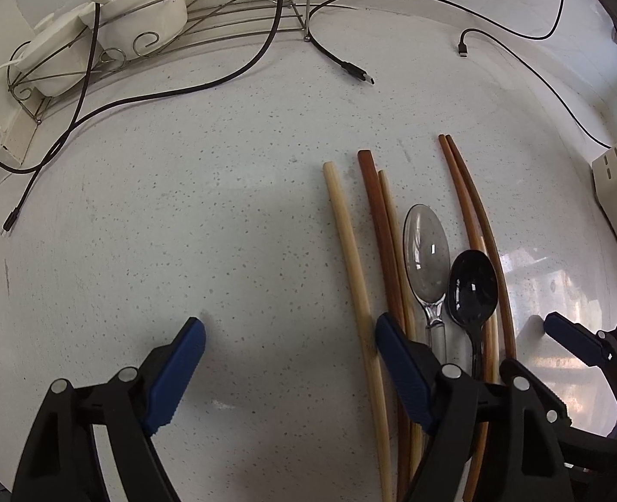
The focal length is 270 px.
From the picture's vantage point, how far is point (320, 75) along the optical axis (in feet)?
0.548

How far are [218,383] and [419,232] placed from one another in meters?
0.122

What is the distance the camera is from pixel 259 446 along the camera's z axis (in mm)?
104

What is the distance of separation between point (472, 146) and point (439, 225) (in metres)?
0.089

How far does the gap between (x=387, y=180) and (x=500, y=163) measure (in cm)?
11.2

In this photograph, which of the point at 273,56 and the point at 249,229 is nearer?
the point at 249,229

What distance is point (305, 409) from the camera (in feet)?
0.363

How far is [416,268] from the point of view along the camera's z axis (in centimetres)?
12.0

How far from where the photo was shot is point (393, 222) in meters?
0.134

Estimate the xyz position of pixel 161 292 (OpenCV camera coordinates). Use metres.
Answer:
(-0.075, 0.021, 0.121)

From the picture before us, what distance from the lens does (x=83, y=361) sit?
10.5 cm

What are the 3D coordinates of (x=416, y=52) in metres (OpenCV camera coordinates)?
(0.108, -0.192, 0.189)

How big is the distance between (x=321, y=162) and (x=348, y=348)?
10.0 centimetres

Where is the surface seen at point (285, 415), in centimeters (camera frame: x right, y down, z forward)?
(-1.0, 7.8, 10.9)

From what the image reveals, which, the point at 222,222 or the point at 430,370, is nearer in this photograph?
the point at 430,370

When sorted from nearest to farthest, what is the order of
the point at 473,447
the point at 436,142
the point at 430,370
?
the point at 430,370 < the point at 473,447 < the point at 436,142

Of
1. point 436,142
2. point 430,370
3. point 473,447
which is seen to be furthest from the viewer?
point 436,142

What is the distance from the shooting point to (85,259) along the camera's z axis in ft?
0.398

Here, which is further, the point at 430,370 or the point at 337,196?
the point at 337,196

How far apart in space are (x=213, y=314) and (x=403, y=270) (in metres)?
0.096

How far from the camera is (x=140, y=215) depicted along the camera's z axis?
5.15 inches

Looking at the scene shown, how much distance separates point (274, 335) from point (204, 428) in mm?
63

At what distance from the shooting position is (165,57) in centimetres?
17.2
